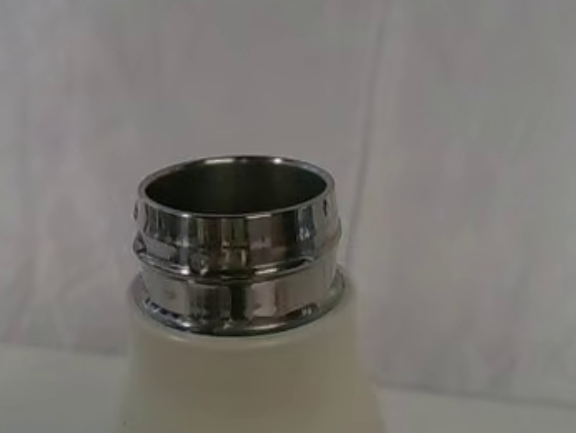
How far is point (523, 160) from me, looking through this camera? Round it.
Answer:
Close to 18 inches.
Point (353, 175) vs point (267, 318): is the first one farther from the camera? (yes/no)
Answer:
yes
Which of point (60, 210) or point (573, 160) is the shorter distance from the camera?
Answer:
It's point (573, 160).
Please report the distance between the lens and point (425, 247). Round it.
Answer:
It's 19 inches away.
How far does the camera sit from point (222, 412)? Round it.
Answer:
Approximately 5 inches.
